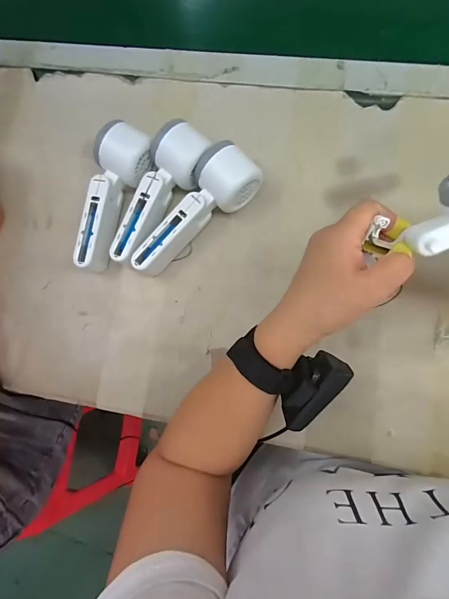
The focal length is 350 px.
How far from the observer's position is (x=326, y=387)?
28.6 cm

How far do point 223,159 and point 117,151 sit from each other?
117 mm

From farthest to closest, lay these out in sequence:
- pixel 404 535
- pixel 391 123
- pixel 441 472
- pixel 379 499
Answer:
pixel 391 123, pixel 441 472, pixel 379 499, pixel 404 535

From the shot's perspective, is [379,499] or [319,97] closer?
[379,499]

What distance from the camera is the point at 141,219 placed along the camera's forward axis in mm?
374

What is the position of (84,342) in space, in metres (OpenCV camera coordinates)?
(-0.162, 0.050, 0.399)

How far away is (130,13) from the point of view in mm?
1262

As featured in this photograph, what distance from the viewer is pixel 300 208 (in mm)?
388

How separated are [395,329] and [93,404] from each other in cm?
34.0

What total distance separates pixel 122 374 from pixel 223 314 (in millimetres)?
135

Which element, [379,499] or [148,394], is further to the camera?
[148,394]

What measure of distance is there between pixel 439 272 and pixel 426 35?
378 mm

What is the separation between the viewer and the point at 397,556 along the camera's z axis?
0.21m

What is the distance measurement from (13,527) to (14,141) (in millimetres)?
558

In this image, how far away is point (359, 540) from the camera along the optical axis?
0.22 metres

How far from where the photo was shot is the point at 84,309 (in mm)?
405

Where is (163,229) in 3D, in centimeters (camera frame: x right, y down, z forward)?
(-6.6, -7.6, 37.1)

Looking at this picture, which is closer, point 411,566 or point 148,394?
point 411,566

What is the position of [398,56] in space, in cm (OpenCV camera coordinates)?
(26.4, -36.8, 52.5)

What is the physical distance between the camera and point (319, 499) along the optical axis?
25.4 cm

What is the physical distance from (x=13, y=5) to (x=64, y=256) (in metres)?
1.21

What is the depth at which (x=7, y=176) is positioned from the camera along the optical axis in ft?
1.45

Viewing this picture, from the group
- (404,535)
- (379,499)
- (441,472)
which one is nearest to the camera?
(404,535)
